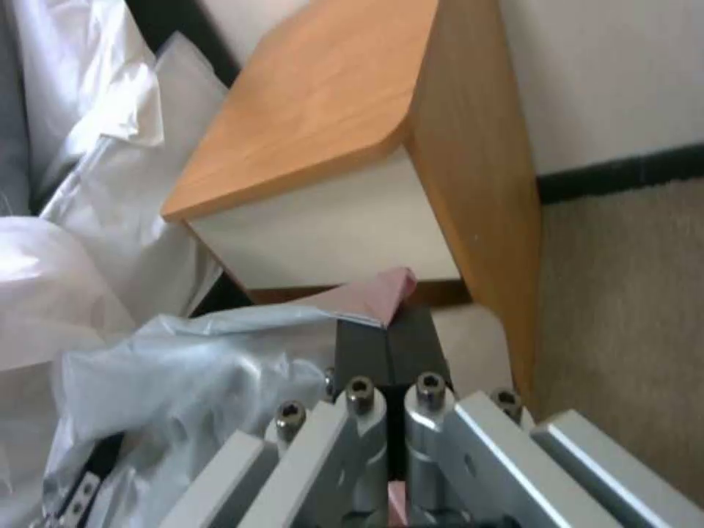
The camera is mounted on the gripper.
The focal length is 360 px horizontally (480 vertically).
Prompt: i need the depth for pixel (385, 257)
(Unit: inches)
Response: approx. 15.6in

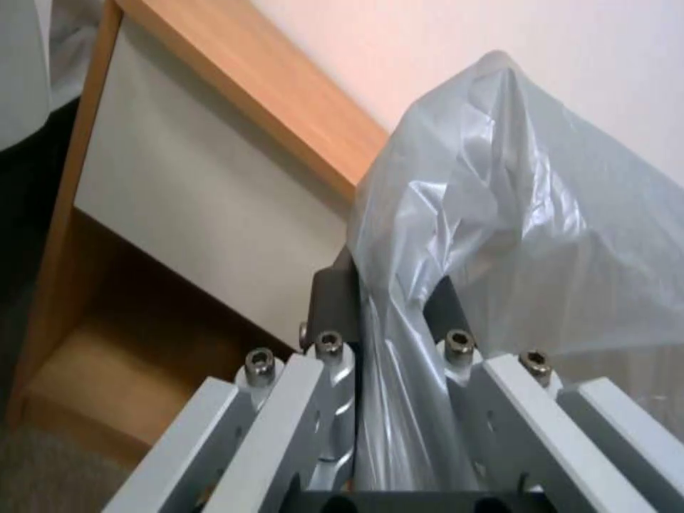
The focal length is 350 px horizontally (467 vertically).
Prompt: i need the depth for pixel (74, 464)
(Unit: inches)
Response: approx. 17.1in

